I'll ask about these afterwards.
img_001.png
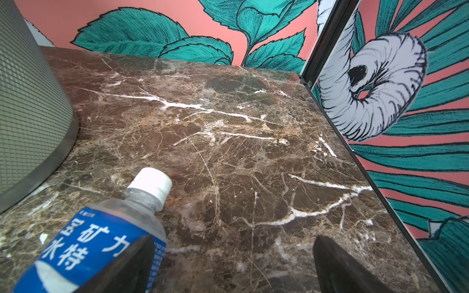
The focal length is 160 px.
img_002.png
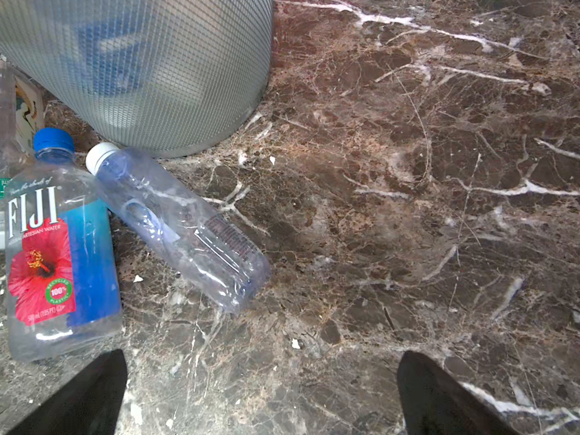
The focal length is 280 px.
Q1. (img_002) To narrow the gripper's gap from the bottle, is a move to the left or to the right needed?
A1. left

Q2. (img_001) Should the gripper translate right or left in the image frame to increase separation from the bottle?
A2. right

